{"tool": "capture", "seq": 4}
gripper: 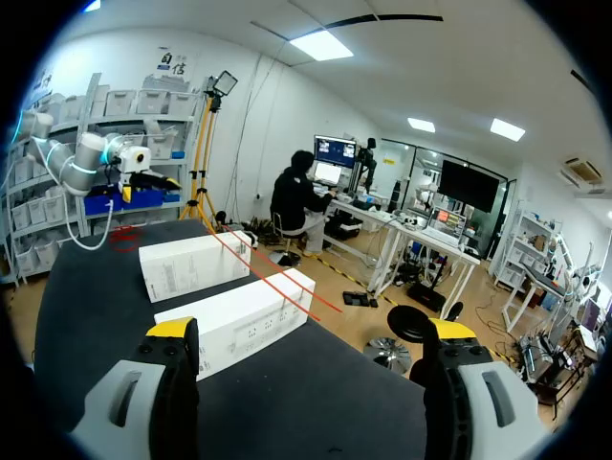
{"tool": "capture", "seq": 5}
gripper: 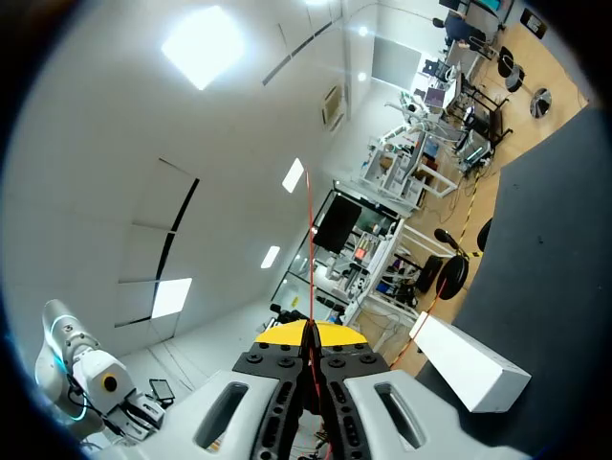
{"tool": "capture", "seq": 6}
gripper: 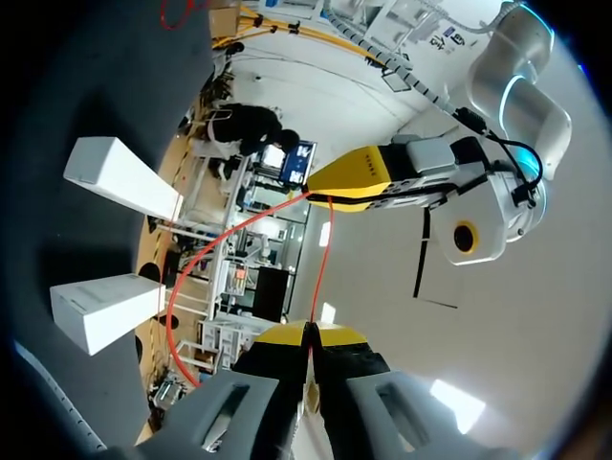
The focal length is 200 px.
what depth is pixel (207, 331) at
3.77 meters
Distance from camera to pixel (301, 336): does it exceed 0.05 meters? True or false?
true
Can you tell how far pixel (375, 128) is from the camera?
2.83 meters
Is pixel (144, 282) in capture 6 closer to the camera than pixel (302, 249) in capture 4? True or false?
true
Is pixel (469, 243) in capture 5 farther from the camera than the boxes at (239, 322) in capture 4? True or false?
true
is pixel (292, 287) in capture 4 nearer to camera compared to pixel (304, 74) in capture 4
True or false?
true
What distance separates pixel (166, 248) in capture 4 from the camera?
0.35 meters
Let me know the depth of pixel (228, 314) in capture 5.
4.04 meters
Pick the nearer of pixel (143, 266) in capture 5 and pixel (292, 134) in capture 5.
pixel (143, 266) in capture 5
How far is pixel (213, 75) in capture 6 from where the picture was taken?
1.15 meters
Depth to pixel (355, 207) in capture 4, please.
1.91 meters
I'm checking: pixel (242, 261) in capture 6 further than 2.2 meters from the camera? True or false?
true
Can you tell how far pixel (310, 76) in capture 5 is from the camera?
2.36 meters
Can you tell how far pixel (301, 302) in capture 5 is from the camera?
5.90 meters
